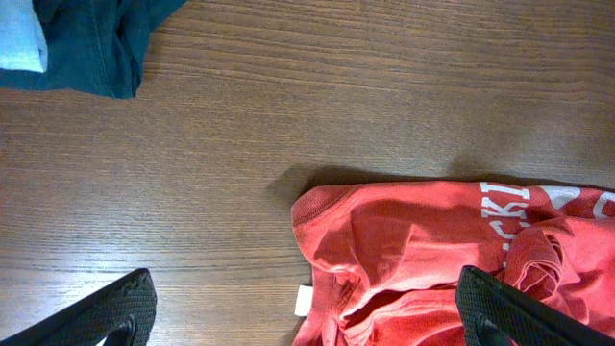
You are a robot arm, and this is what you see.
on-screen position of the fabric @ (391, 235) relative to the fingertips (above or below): above
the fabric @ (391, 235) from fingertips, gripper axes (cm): right 6.4, then down 7.7, then forward 12.4
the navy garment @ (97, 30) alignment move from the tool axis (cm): left 11.7, then up 6.8
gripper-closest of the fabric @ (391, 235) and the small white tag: fabric
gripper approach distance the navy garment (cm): 11.8
